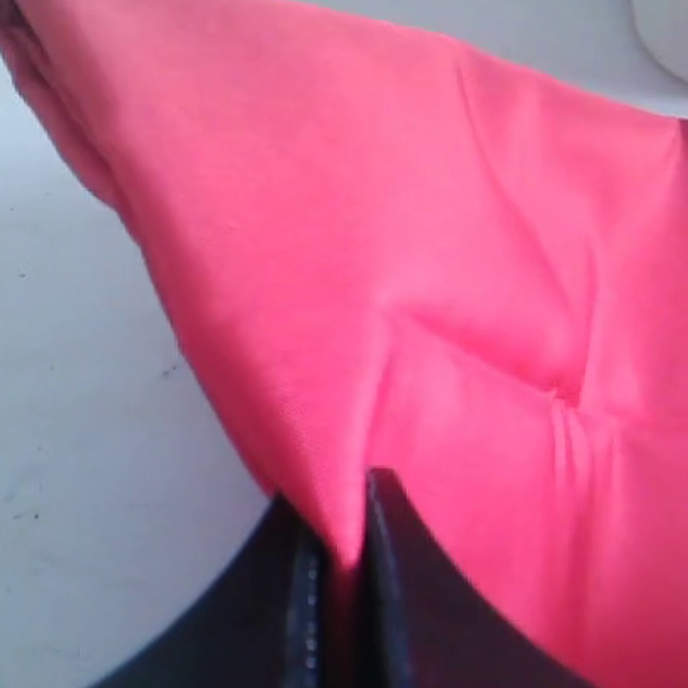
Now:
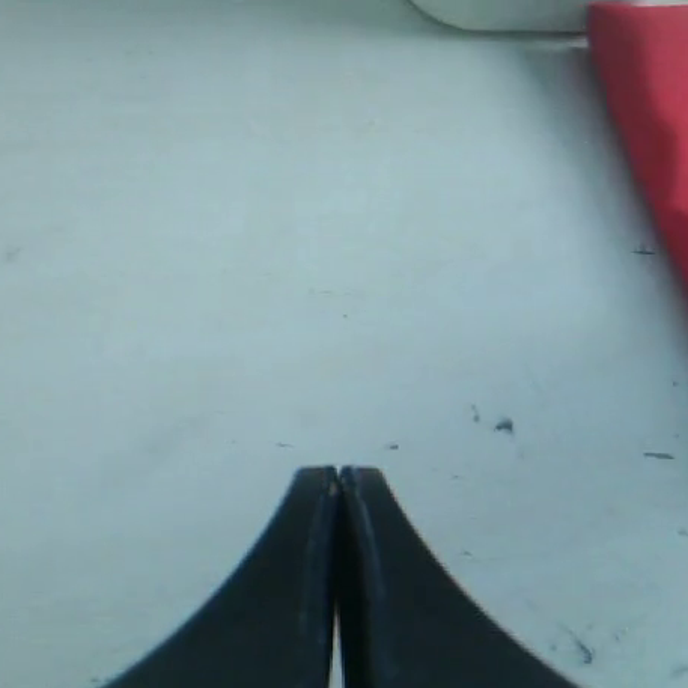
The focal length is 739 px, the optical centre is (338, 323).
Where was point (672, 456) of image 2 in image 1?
out of view
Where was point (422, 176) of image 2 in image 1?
[648, 268]
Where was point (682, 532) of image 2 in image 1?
out of view
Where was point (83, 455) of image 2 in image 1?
hidden
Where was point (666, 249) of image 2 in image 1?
out of view
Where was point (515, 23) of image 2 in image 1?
out of view
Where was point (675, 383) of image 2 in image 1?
out of view
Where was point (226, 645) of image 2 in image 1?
on the gripper
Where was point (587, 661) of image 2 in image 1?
out of view
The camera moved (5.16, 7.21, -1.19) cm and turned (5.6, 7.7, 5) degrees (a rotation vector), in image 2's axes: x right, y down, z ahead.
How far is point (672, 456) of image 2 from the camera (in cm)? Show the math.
In image 1: out of view, so can't triangulate
Depth by eye: about 31.7 cm
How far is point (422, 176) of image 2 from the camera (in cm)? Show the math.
In image 1: (648, 268)
Lens distortion: small
Corrected for the turn = (648, 268) rotated by (-5.6, -7.7, -5) degrees = (533, 320)
Disparity in y = 320 - 176 = 144 px
Pixels from centre = 320 - 323 = -3 px
Depth = (focal length * move down - pixels from centre * move ahead) / disparity = (739 * 7.21 - (-3) * (-1.19)) / 144 = (5328.19 - 3.57) / 144 = 5324.62 / 144 = 37.0 cm
